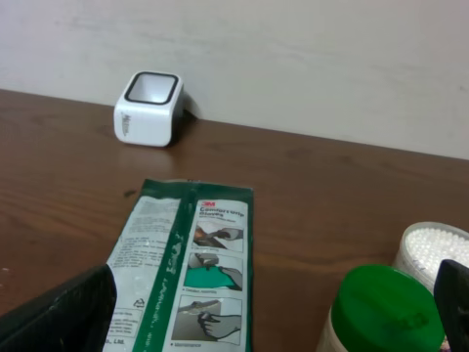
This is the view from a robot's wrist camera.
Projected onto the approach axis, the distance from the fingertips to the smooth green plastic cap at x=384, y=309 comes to 3 inches.
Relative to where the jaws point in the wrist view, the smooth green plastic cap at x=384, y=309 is 3 inches down.
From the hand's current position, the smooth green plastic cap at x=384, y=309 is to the right.
